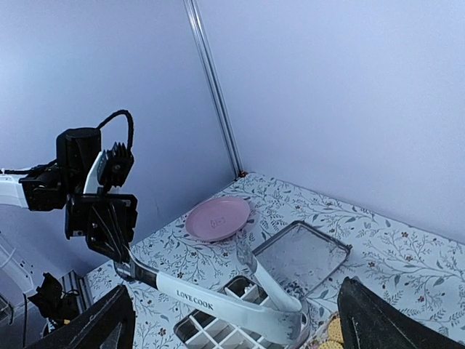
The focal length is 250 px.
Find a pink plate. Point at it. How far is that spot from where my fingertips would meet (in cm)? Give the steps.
Where the fingertips would meet: pixel (236, 300), depth: about 9.3 cm
Pink plate: pixel (215, 219), depth: about 74.1 cm
Forward = object depth - fingertip depth = 74.1 - 9.3 = 64.8 cm
Right of the fingertips: about -5.6 cm
Down from the fingertips: about 8.9 cm
Straight-line distance = sqrt(forward^2 + right^2 + down^2) = sqrt(64.8^2 + (-5.6)^2 + 8.9^2) = 65.6 cm
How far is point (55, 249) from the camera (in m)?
0.622
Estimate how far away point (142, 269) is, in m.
0.214
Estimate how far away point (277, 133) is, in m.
0.751
